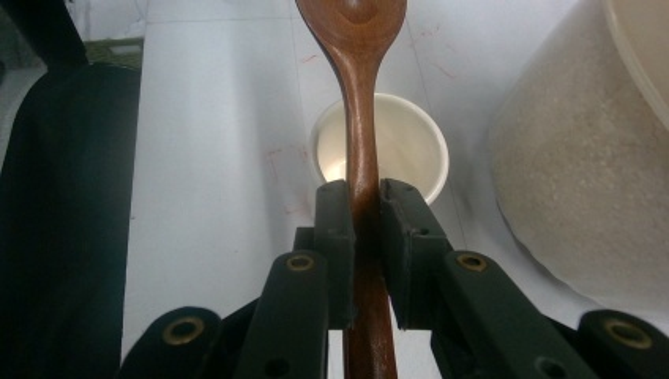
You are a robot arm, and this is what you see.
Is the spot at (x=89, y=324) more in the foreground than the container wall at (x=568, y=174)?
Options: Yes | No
No

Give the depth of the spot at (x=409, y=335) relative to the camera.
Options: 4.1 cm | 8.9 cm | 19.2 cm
19.2 cm

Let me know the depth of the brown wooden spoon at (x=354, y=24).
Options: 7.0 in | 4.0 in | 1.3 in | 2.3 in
4.0 in

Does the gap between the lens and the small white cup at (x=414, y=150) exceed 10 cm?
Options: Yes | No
Yes

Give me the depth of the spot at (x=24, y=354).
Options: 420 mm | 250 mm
250 mm

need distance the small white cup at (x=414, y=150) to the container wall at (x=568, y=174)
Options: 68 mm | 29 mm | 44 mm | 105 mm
68 mm

